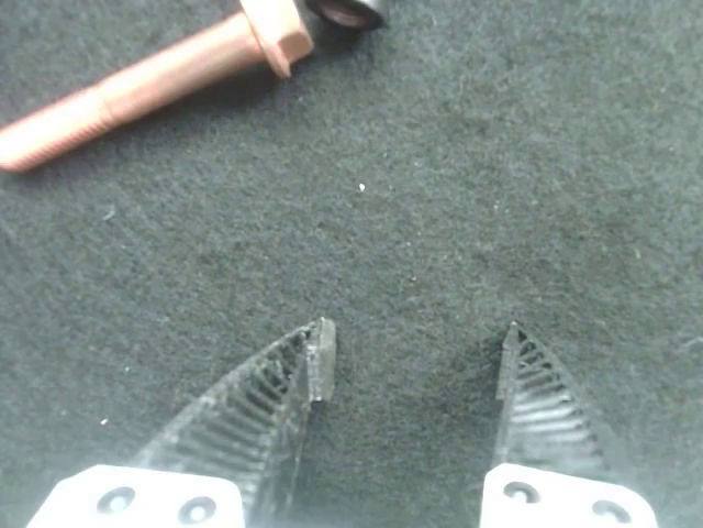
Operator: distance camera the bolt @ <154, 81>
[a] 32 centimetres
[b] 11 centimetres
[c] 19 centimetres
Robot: [b] 11 centimetres
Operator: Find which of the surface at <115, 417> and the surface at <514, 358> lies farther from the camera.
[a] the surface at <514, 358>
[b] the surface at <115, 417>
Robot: [b] the surface at <115, 417>
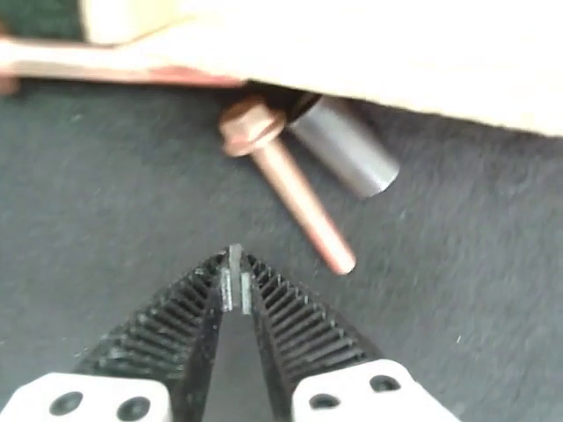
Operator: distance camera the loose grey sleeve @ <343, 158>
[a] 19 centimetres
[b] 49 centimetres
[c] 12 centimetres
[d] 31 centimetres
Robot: [c] 12 centimetres
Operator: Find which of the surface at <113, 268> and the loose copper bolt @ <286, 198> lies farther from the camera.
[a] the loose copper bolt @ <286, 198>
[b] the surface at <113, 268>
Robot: [b] the surface at <113, 268>
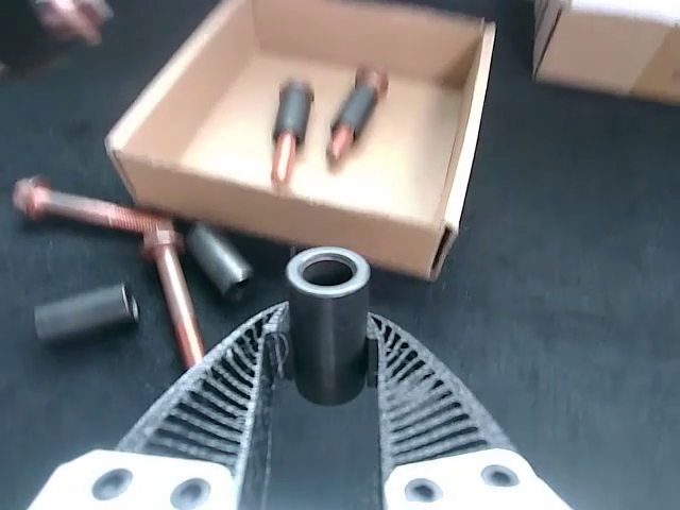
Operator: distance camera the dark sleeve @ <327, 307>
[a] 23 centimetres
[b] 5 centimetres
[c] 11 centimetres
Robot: [c] 11 centimetres
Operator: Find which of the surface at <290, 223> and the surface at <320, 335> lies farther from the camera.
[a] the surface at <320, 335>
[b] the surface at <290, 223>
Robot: [b] the surface at <290, 223>
